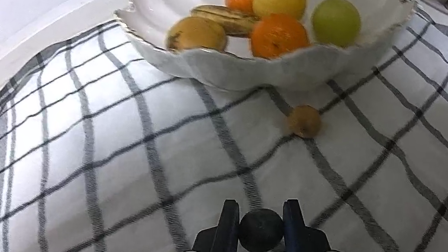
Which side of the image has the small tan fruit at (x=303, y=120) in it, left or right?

right

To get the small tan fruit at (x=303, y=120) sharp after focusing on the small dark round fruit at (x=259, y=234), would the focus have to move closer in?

no

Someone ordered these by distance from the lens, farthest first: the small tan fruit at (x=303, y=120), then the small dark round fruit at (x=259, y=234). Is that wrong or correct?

correct

